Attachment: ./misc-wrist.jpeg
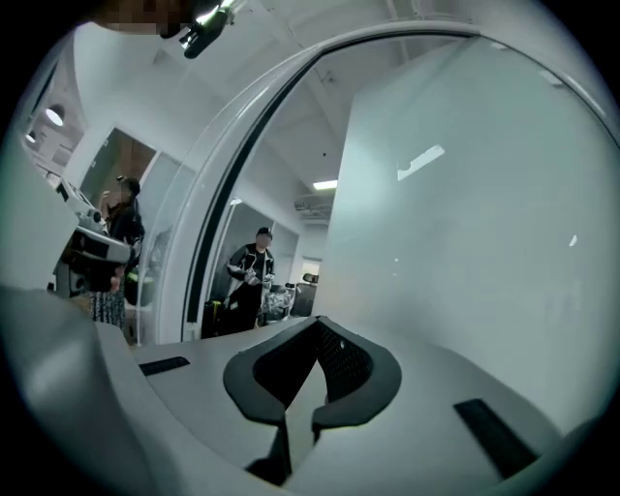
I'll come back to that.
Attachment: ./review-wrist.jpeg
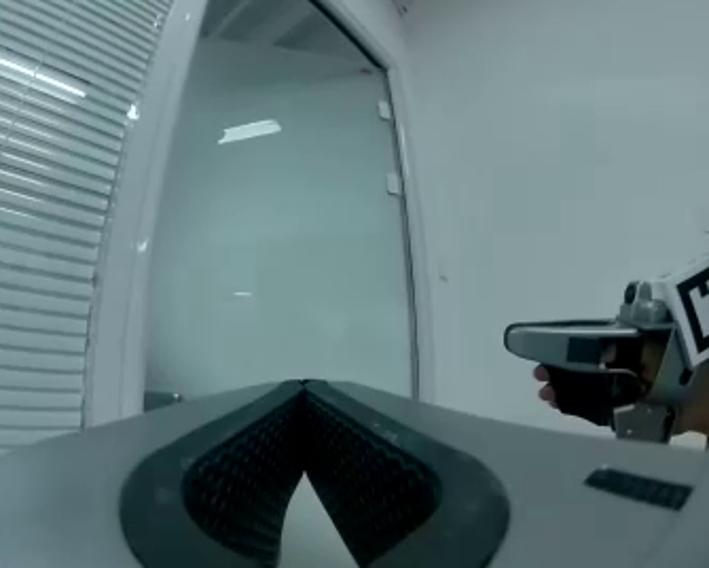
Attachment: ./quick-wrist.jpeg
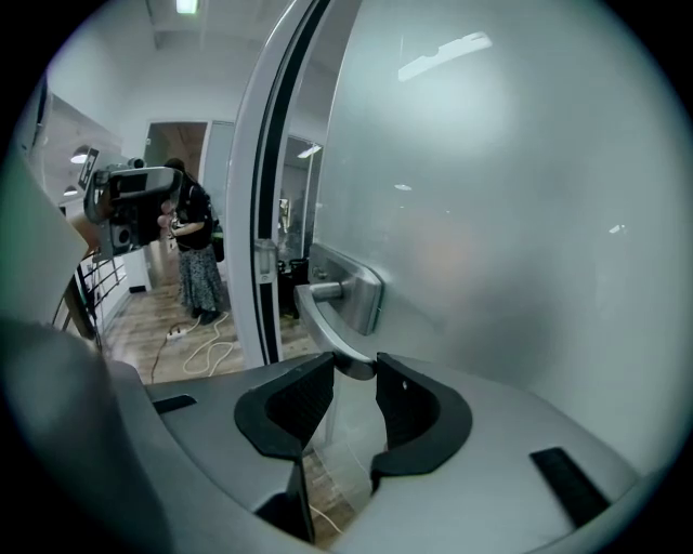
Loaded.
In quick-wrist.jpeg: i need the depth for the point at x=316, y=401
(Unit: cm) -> Roughly 7.8 centimeters
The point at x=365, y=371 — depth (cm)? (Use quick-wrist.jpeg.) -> Roughly 9.4 centimeters
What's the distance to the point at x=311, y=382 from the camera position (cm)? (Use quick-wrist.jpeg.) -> Roughly 7.6 centimeters
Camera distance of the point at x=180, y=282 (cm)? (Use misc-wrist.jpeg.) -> Roughly 19.0 centimeters
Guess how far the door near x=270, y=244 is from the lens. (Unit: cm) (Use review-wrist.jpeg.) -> Roughly 60.6 centimeters
